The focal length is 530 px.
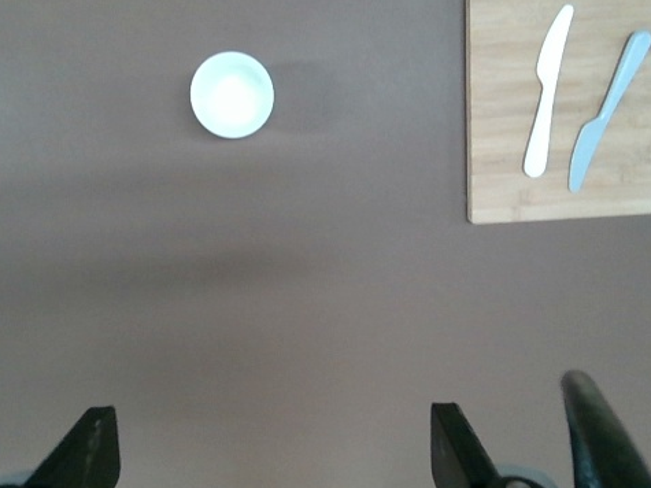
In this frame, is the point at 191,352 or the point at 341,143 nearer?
the point at 341,143

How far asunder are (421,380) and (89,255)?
40.9cm

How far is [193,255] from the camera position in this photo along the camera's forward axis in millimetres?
594

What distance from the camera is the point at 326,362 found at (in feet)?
2.06

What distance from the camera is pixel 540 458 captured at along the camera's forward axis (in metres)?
0.67

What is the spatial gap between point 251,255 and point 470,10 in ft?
1.14

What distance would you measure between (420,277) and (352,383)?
150 millimetres

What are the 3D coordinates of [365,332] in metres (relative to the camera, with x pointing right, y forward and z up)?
(0.045, 0.621, -0.102)

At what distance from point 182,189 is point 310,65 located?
19.3 centimetres

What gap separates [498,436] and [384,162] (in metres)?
0.36

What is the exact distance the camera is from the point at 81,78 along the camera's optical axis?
21.47 inches

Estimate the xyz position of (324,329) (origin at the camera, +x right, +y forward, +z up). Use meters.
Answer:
(-0.002, 0.619, -0.098)

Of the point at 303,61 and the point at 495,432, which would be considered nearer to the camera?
the point at 303,61

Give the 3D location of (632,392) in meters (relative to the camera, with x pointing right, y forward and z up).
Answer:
(0.365, 0.647, -0.177)

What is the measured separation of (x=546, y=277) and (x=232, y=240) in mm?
357

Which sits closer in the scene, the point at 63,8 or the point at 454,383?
the point at 63,8

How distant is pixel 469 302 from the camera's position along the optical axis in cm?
61.5

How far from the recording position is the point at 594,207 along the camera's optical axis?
58.1cm

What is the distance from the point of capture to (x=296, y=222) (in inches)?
23.16

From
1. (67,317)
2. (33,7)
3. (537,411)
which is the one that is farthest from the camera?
(537,411)

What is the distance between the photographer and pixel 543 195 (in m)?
0.58

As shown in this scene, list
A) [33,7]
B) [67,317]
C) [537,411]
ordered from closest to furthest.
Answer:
[33,7], [67,317], [537,411]

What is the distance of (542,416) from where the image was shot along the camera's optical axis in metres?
0.65
